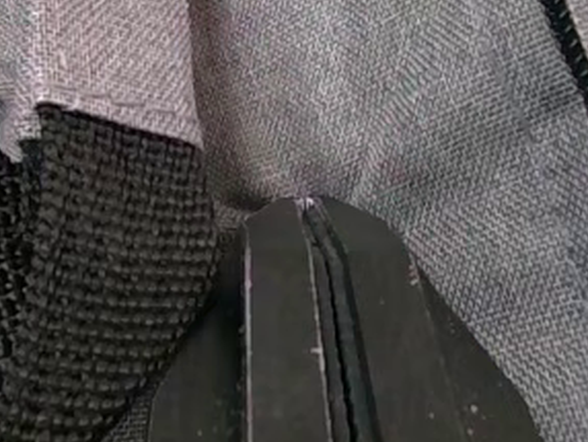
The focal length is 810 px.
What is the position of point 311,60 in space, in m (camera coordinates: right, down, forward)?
(0.002, -0.020, 0.100)

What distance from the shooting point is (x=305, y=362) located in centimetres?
6.6

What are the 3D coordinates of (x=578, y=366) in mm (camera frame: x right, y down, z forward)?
(28, 14, 83)

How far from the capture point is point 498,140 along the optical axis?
8.9 centimetres

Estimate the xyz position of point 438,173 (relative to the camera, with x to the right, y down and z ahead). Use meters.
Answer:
(0.016, -0.005, 0.092)

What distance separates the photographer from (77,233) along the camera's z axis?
75 millimetres

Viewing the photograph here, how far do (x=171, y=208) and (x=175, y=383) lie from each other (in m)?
0.022

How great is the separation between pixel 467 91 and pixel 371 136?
12 millimetres

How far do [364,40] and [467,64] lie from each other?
0.044 ft

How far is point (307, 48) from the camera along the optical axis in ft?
0.329

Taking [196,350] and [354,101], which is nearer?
[196,350]

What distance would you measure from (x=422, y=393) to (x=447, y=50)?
4.3 centimetres

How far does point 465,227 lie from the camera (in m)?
0.090

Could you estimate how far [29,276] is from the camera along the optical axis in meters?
0.074

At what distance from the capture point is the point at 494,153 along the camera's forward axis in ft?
0.291

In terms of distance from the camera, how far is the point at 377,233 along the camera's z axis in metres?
0.080

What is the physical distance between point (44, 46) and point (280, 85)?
0.104 feet

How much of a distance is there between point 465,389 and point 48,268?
3.7 cm

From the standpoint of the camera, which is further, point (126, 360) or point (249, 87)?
point (249, 87)

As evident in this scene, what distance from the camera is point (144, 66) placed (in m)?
0.088

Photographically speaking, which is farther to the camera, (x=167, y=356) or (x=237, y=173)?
(x=237, y=173)
